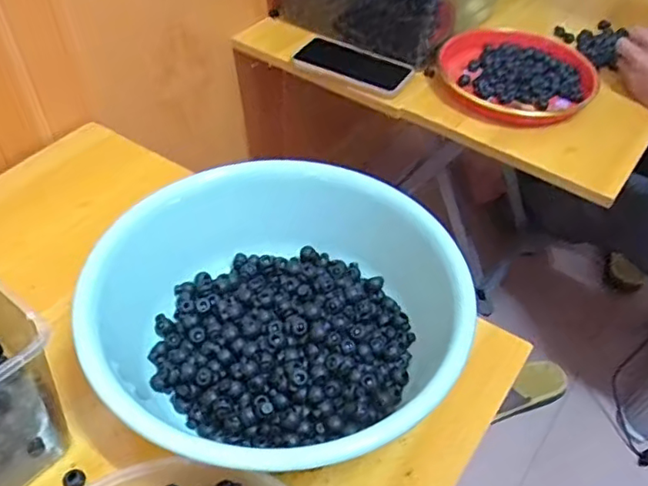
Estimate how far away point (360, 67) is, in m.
0.810
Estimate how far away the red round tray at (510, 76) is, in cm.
82.3
